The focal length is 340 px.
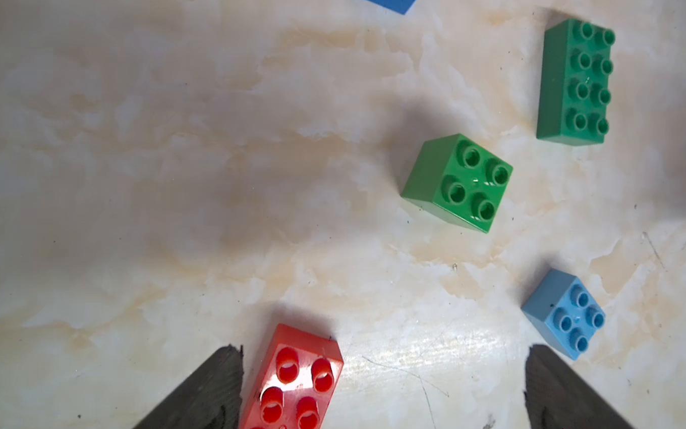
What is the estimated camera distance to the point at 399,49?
6.66 inches

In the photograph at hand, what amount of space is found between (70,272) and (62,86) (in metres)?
0.07

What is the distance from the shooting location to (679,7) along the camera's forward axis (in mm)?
203

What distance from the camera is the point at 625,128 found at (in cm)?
20.2

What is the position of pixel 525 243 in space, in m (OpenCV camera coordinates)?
(0.109, 0.016, 0.193)

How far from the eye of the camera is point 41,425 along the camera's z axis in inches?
6.16

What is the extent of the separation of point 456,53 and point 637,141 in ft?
0.47

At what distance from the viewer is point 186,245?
159 millimetres

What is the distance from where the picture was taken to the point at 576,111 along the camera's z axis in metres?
0.17

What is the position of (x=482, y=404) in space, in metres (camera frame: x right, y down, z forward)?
(0.080, 0.100, 0.196)

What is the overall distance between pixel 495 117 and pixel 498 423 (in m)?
0.17

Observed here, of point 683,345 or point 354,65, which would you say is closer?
point 354,65

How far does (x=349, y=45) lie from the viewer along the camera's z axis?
164 mm

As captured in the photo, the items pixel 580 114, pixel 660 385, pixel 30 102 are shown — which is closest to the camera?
pixel 30 102

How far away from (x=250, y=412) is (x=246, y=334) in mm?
30

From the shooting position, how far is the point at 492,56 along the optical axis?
17.9 centimetres

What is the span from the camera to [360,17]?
164 mm

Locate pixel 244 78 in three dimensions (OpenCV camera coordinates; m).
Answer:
(-0.045, -0.059, 0.157)

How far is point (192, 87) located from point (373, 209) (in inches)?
3.89

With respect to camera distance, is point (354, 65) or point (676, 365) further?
point (676, 365)

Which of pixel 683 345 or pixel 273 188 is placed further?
pixel 683 345

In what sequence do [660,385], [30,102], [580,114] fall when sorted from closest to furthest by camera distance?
[30,102] < [580,114] < [660,385]

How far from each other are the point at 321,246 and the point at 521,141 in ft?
0.42
